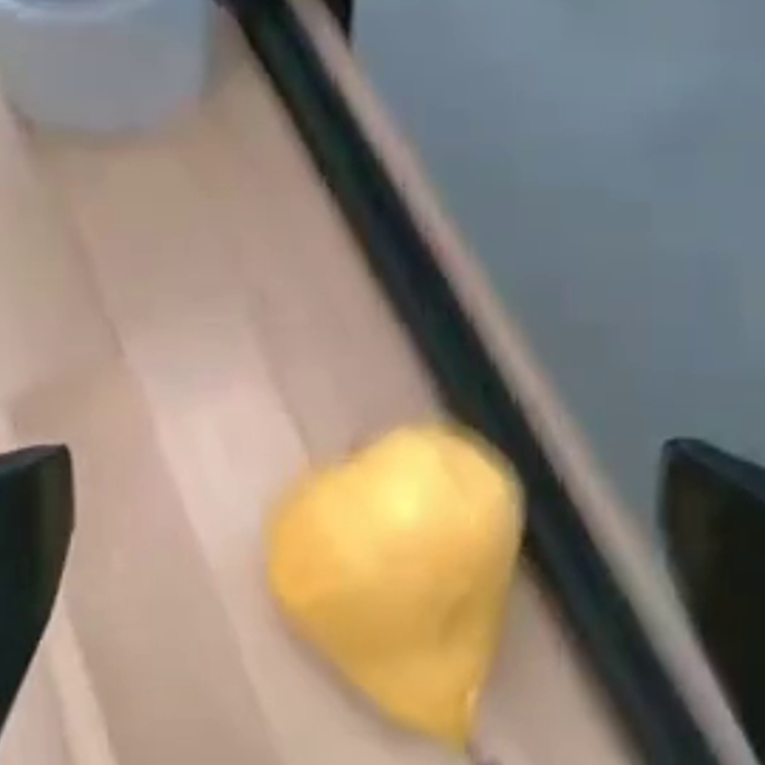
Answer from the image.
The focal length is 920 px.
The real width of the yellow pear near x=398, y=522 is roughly 0.073 m.
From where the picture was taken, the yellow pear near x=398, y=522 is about 0.265 m away.
